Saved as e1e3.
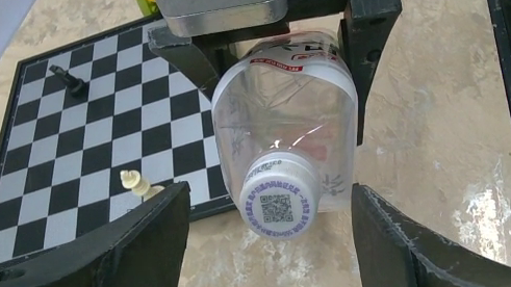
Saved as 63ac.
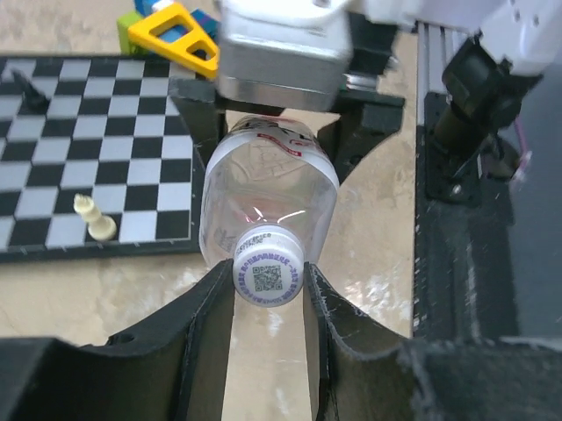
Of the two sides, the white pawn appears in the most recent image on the left.
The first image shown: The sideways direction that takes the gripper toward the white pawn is left.
